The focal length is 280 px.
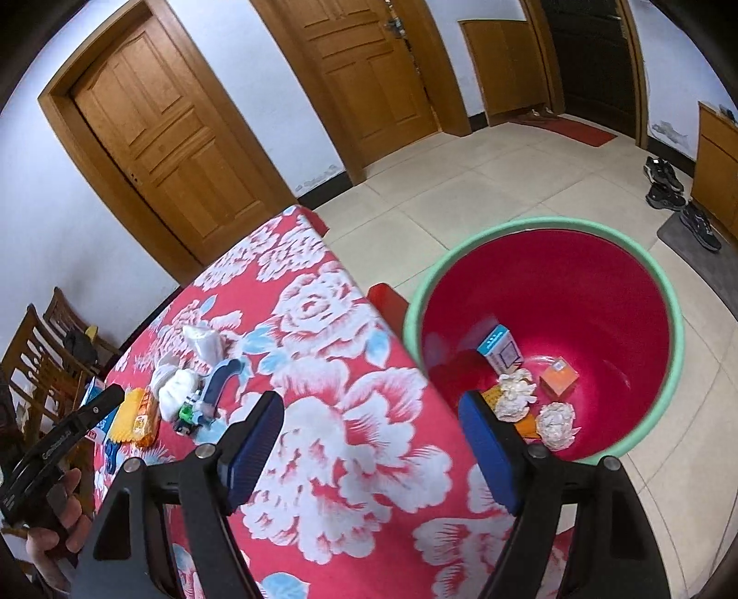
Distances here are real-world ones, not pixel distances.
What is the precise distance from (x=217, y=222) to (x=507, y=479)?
2103 millimetres

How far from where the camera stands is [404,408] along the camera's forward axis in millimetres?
165

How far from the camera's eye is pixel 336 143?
1449 mm

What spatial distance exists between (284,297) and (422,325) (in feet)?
0.463

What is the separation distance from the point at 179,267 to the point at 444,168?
1.813 metres

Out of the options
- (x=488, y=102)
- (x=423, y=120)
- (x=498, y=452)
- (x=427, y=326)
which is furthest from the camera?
(x=423, y=120)

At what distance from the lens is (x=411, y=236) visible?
1.163 m

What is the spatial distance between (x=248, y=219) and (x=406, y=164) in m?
1.126

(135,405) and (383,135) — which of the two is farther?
(383,135)

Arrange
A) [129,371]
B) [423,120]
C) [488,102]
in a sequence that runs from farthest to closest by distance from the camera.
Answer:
[423,120]
[488,102]
[129,371]

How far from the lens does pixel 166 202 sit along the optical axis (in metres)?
1.445

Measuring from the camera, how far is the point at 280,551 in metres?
0.133

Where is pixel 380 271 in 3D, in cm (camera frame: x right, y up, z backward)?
(4.2, 19.5, -110.7)

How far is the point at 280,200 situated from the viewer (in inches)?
61.46

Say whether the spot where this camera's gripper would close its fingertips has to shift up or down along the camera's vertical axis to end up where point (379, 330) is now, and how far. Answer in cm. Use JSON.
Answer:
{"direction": "up", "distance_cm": 2.9}

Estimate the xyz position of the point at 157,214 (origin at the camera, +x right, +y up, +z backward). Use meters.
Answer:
(-1.490, 0.746, -1.464)

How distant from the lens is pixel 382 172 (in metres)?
1.666

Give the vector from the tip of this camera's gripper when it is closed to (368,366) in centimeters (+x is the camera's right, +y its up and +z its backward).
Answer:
(-0.2, 0.5, -6.4)

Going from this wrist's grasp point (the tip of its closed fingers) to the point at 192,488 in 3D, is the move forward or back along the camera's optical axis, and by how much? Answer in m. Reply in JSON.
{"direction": "back", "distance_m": 0.076}

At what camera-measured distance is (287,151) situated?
4.509 feet

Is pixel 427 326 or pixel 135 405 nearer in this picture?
pixel 427 326

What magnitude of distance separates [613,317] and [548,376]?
131mm

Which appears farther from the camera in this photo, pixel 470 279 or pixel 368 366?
pixel 470 279

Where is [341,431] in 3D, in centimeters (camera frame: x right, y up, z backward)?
(-1.9, -7.1, -17.2)

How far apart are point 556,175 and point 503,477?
5.081 feet

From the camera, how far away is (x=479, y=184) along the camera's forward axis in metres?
1.213

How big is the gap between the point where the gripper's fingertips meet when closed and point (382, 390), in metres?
0.050
